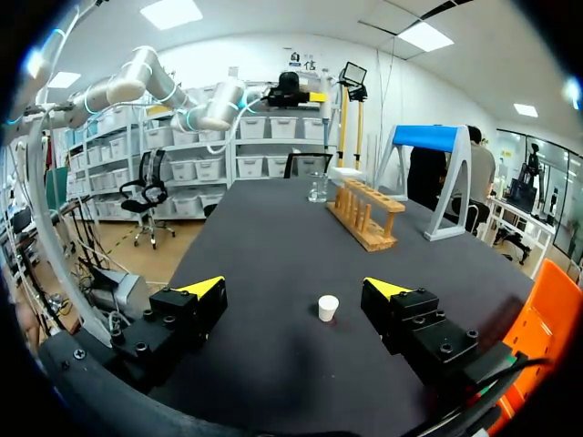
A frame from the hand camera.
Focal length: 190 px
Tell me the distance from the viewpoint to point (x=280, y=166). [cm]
I'd estimate 196.2 cm.

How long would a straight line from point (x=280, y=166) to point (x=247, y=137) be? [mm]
Estimated: 466 mm.

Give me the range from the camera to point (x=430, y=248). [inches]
Roughly 12.6 in.

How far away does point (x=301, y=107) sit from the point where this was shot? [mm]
Roughly 2116 mm.

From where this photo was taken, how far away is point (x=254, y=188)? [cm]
Its depth is about 73.4 cm.

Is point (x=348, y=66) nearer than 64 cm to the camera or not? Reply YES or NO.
NO

